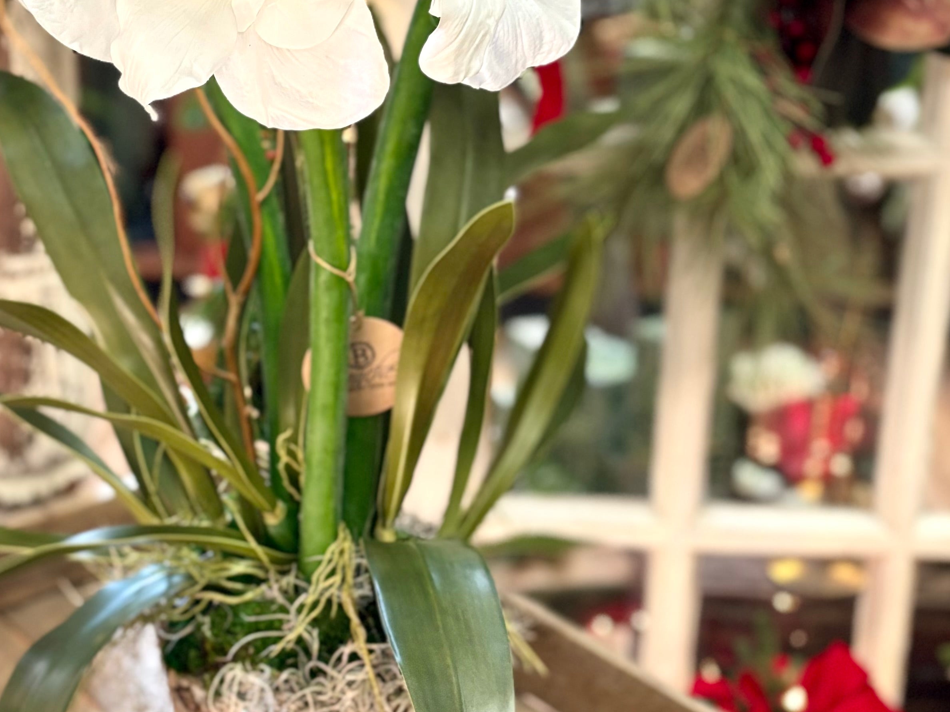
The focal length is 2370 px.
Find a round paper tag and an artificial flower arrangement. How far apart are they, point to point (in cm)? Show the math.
Round paper tag: at (368, 365), depth ≈ 117.8 cm
Artificial flower arrangement: at (324, 168), depth ≈ 110.9 cm
Difference in the image plane ≈ 9.8 cm
Depth difference = 117.8 − 110.9 = 6.9 cm
Straight-line distance = √(difference in the image plane² + depth difference²) = √(9.8² + 6.9²) = 12.0 cm
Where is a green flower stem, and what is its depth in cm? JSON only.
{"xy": [388, 242], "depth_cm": 117.2}
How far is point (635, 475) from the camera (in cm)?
181.2
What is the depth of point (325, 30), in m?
0.954
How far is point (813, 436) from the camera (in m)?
1.800
